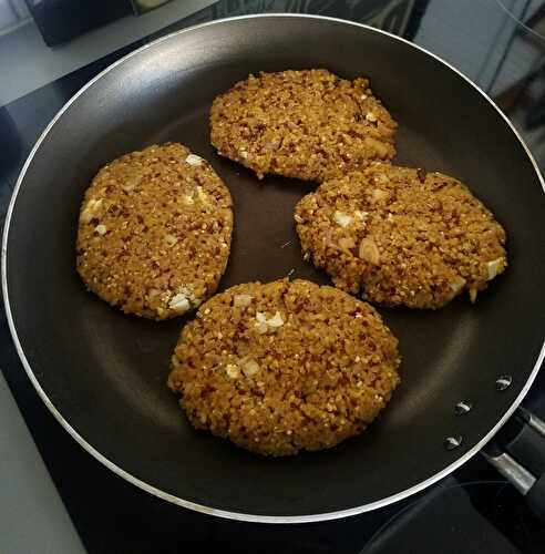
Input: Teleop here, how wide is the golden brown patty near [284, 366] so I can set the jaws?
Output: Approx. 11.3 cm
Input: Report the depth value at the golden brown patty near [284, 366].
Output: Approx. 41.0 cm
